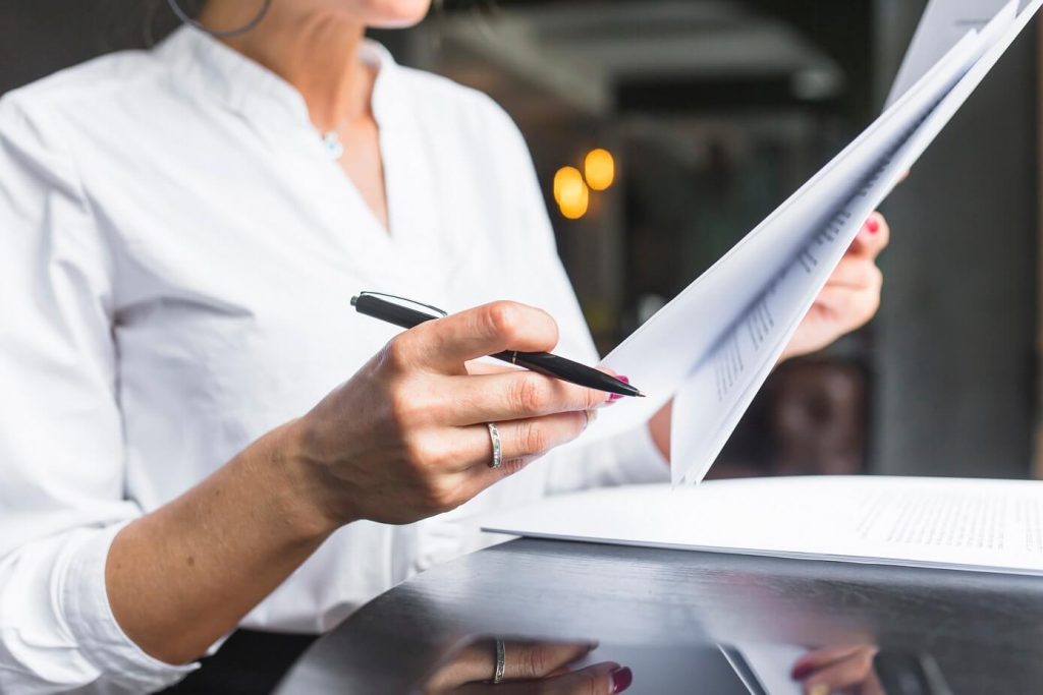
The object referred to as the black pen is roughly 13cm long.
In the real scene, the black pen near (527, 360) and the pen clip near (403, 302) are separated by 7cm, point to point.
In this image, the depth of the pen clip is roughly 65cm.
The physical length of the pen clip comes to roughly 4cm.
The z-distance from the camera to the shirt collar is 92cm.
